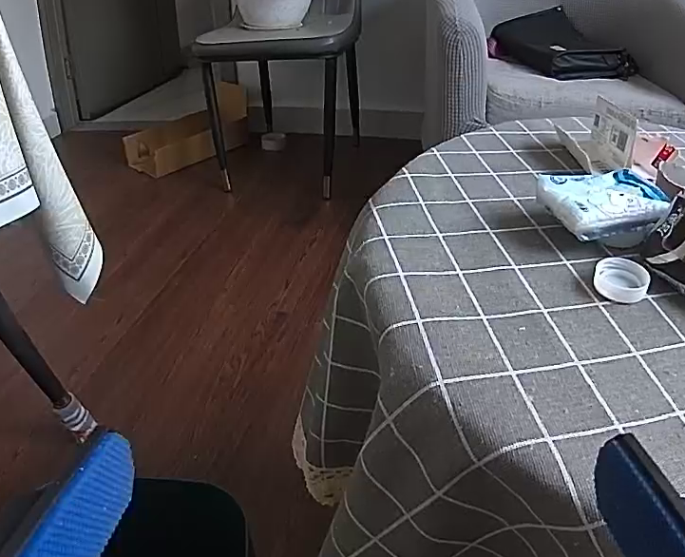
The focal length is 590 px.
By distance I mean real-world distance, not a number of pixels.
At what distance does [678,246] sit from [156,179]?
1.675 metres

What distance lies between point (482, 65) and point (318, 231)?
1.854 ft

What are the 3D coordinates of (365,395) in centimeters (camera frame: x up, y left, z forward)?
(-7.6, -1.5, 37.3)

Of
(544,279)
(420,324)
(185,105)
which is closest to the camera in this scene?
(420,324)

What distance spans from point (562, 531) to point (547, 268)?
159mm

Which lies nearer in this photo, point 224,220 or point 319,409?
point 319,409

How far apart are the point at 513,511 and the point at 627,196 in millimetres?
203

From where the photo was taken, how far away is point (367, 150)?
6.021ft

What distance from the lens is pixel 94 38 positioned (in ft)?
7.443

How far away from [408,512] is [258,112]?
184.4 centimetres

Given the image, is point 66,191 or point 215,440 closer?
point 66,191

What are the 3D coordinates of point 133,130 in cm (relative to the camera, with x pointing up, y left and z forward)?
(58.4, 83.3, 217.1)

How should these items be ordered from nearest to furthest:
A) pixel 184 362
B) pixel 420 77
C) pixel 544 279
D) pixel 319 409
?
pixel 544 279, pixel 319 409, pixel 184 362, pixel 420 77

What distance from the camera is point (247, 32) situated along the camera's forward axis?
145.7cm

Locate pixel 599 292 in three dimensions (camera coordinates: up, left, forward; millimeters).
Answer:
(-8, -136, 289)

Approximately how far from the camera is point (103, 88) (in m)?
2.403

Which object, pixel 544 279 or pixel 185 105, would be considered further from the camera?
pixel 185 105

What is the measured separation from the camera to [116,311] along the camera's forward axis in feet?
3.856

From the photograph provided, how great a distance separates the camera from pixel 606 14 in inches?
53.04

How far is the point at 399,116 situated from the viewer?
1.842m

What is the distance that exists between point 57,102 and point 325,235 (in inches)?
62.08

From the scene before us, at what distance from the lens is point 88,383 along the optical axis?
994 millimetres

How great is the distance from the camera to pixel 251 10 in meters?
1.455
